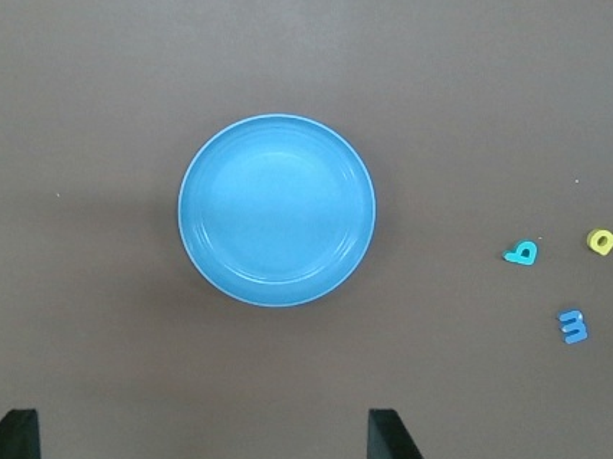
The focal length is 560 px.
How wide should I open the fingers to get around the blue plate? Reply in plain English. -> Around 7.8 inches, I'd say.
